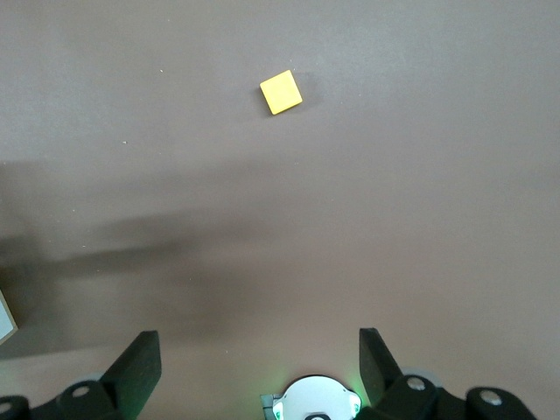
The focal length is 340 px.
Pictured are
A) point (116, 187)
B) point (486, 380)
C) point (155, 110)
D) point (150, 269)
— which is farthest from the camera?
point (486, 380)

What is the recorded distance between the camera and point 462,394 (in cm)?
71.4

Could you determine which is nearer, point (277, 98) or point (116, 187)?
point (277, 98)

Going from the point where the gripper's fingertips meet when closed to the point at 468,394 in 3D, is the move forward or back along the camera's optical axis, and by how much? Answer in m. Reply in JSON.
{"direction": "back", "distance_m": 0.066}

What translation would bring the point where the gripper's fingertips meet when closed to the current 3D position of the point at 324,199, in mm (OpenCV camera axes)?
(85, -80, 437)

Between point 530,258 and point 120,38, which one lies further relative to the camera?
point 530,258

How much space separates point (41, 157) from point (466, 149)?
0.735 metres

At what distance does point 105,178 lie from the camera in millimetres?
597

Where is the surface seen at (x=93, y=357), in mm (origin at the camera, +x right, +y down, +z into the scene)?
(-399, 309, 708)

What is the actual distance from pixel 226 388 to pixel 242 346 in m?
0.114

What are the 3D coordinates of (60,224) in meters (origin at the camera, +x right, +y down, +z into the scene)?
(-0.411, 0.024, 0.623)

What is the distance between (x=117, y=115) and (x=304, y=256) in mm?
408

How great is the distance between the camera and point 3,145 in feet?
1.914

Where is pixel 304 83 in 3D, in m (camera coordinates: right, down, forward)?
(0.037, -0.207, 0.546)

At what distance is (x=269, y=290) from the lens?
0.654 meters

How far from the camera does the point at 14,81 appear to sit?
55.4 cm

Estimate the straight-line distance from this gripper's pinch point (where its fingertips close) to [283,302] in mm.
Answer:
511

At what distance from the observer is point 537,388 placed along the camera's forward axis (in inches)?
27.81

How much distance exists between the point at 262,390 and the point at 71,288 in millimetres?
446

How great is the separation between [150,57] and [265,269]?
41.4 cm

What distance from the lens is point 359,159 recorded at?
0.579 metres

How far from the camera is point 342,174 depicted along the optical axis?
0.587 metres

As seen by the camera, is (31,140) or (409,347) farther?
(409,347)

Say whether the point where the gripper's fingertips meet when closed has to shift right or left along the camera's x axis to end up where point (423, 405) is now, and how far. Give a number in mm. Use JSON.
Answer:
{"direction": "right", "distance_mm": 50}

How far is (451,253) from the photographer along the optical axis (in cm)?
62.4

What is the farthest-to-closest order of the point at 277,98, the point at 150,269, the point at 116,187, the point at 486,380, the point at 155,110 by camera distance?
the point at 486,380, the point at 150,269, the point at 116,187, the point at 155,110, the point at 277,98

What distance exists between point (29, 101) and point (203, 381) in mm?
626
